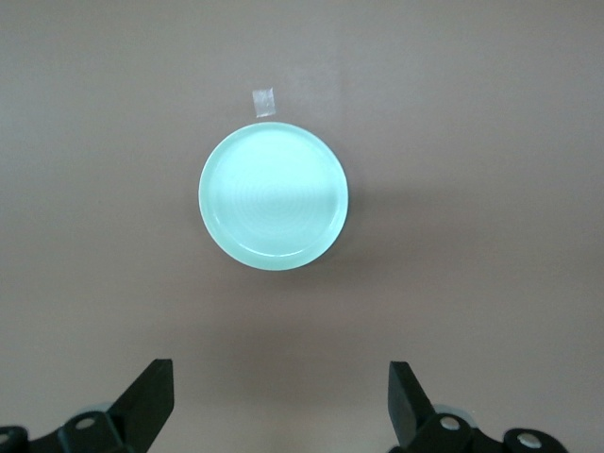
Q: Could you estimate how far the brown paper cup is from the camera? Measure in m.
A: I can't spot any brown paper cup.
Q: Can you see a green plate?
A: Yes
